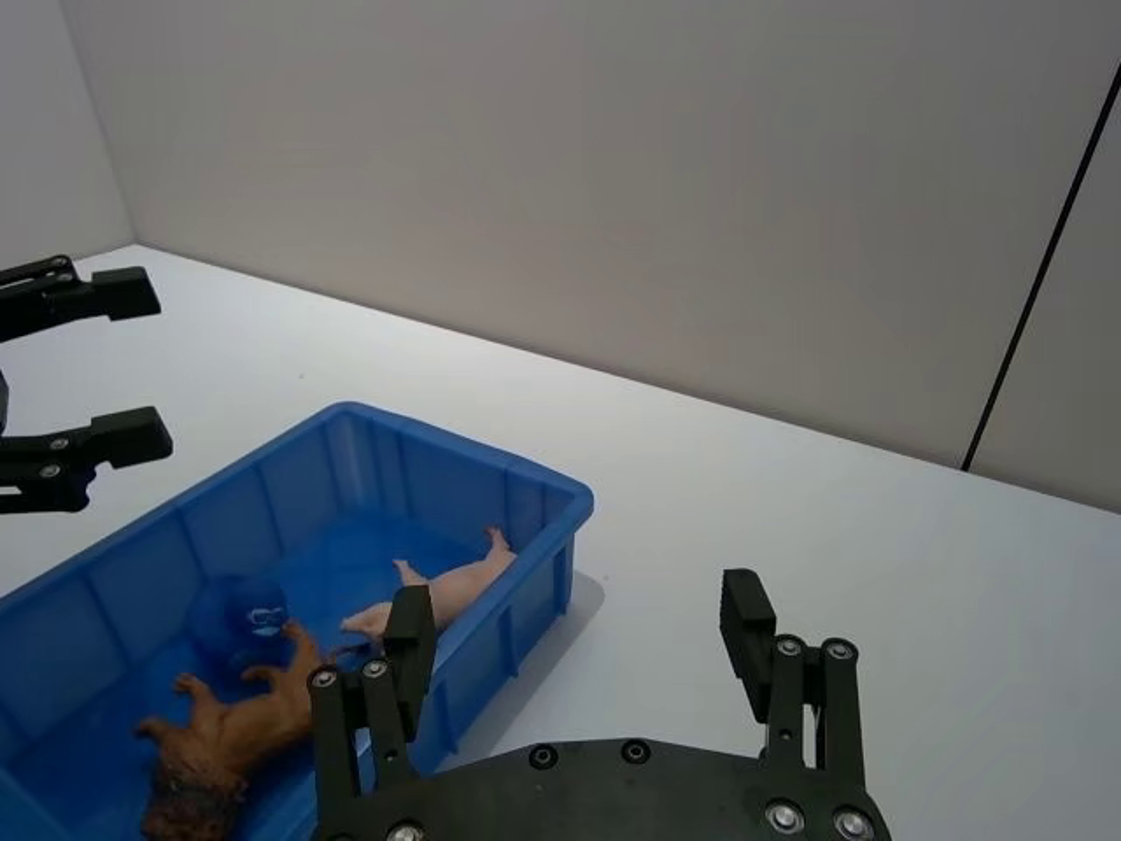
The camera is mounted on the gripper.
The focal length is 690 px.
Could you tell me whether the blue ball would fit into a gap 3 cm wide? no
Tell me the distance from the camera to the pink pig. Use cm. Roughly is fine. Tell me briefly. 34 cm from the camera.
Let me know the depth of the blue ball. Use cm. Roughly is fine. Tell me briefly. It's 32 cm away.
